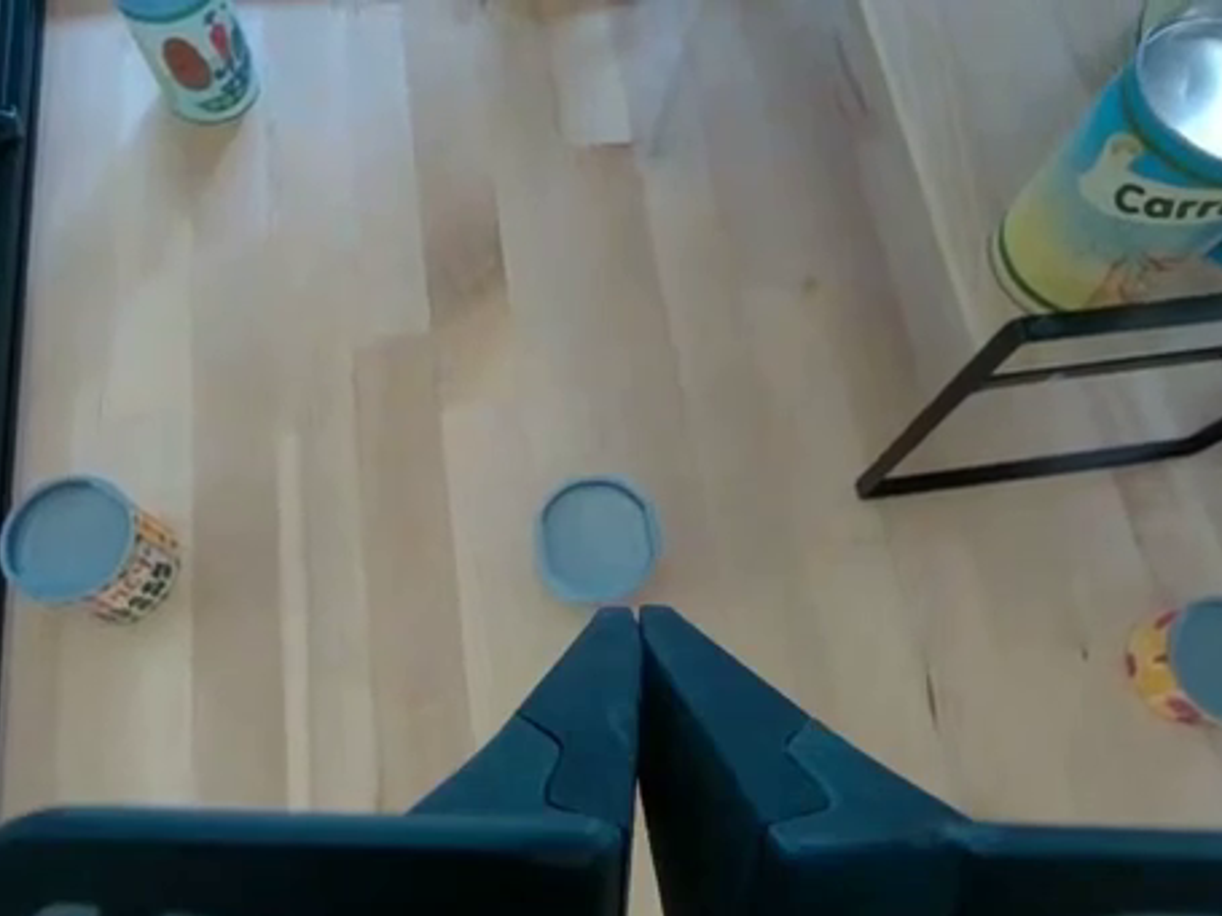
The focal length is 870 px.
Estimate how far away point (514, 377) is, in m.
0.511
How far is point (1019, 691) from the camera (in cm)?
45.4
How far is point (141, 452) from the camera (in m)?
0.493
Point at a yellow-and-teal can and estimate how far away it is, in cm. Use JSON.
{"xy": [1188, 146], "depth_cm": 26.8}
